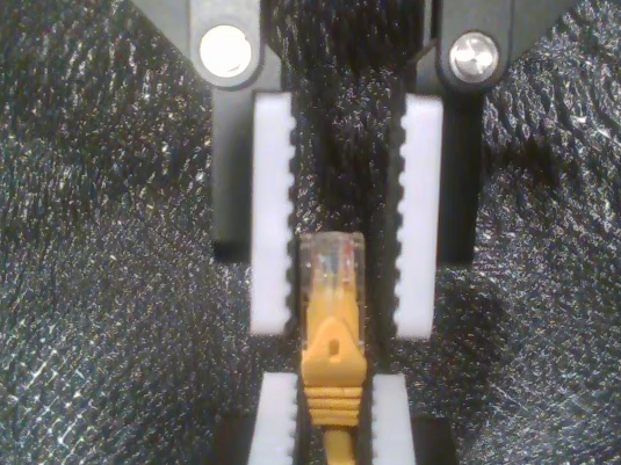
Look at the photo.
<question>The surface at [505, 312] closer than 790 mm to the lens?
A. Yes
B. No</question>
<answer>A. Yes</answer>
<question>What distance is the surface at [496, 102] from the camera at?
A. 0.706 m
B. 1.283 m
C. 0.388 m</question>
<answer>C. 0.388 m</answer>
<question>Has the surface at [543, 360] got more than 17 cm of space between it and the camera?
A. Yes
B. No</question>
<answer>A. Yes</answer>
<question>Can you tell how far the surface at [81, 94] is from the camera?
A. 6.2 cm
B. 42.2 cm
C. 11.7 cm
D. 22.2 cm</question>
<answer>B. 42.2 cm</answer>
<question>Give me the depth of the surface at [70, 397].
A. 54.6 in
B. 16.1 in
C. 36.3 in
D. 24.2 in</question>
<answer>B. 16.1 in</answer>
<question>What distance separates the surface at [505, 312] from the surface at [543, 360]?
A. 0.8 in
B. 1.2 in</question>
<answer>B. 1.2 in</answer>
